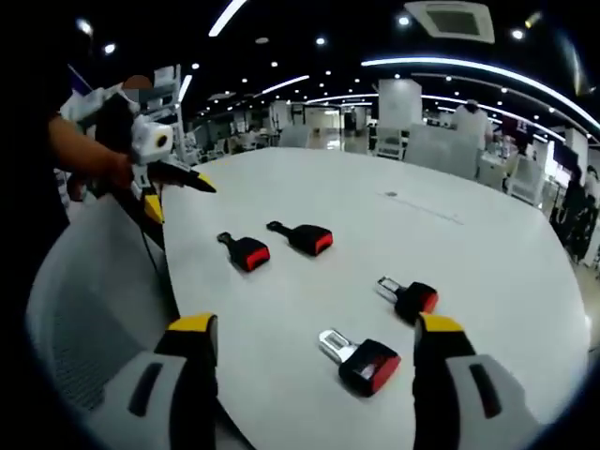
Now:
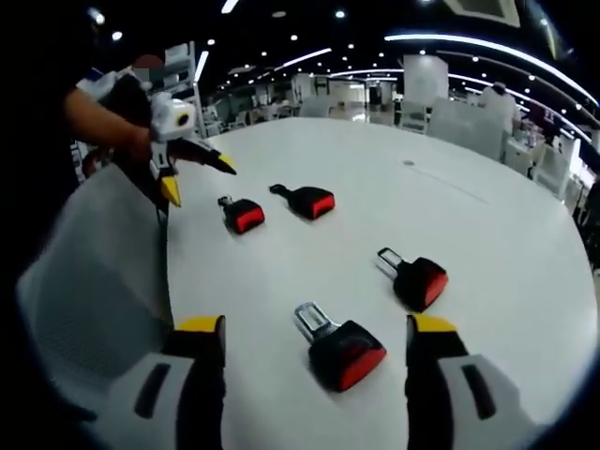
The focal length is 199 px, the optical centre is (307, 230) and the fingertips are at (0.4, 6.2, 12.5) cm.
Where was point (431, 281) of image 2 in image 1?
[425, 301]
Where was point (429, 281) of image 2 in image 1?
[424, 301]
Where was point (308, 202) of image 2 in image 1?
[312, 241]
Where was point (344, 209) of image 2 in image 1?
[340, 244]
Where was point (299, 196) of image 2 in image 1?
[302, 234]
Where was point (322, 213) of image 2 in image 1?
[323, 249]
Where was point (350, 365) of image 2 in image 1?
[375, 374]
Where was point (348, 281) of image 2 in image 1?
[356, 308]
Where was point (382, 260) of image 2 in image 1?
[382, 287]
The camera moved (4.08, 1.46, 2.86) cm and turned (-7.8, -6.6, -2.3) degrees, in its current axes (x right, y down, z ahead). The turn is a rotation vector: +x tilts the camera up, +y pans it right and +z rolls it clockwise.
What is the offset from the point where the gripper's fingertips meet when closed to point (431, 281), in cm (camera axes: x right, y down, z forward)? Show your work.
Match in image 1: (425, 301)
Lens distortion: too large to triangulate
Estimated depth ≈ 15.5 cm
Right of the camera ≈ 11.6 cm
Down from the camera ≈ 4.8 cm
From the fingertips = (right, down, depth) − fingertips = (11.6, 4.8, 15.5) − (0.4, 6.2, 12.5) = (11.2, -1.4, 3.0) cm
Is that point where the fingertips would close? no
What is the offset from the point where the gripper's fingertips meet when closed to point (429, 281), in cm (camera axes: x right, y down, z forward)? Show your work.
Match in image 1: (424, 301)
Lens distortion: too large to triangulate
Estimated depth ≈ 15.6 cm
Right of the camera ≈ 11.5 cm
Down from the camera ≈ 4.8 cm
From the fingertips = (right, down, depth) − fingertips = (11.5, 4.8, 15.6) − (0.4, 6.2, 12.5) = (11.1, -1.4, 3.1) cm
Is that point where the fingertips would close? no
